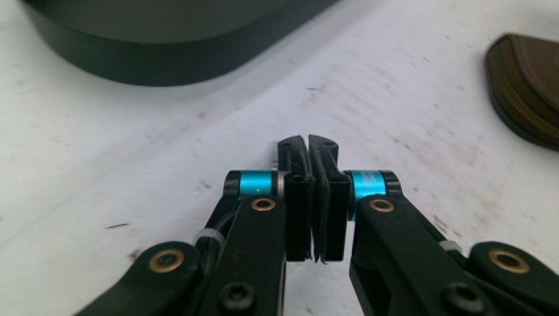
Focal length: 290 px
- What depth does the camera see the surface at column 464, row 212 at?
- 6.1 inches
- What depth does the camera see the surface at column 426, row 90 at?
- 7.7 inches
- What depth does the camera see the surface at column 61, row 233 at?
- 4.6 inches
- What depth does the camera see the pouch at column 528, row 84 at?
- 7.0 inches
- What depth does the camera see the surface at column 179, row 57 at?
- 5.6 inches
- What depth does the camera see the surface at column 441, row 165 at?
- 6.6 inches
